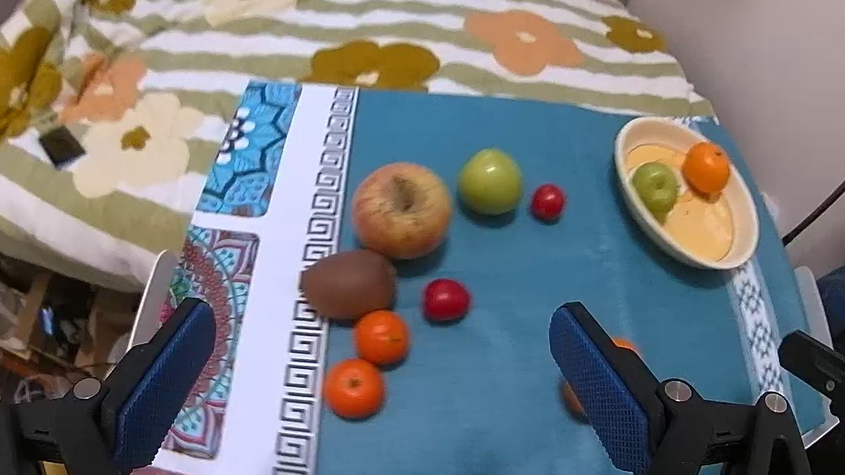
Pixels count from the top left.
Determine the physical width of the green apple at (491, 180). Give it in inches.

2.0 in

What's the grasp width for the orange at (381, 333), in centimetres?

3.4 cm

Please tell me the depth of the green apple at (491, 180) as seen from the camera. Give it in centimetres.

30.8 cm

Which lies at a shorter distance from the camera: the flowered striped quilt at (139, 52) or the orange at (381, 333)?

The orange

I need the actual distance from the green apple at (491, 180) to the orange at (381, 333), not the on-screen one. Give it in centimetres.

14.3 cm

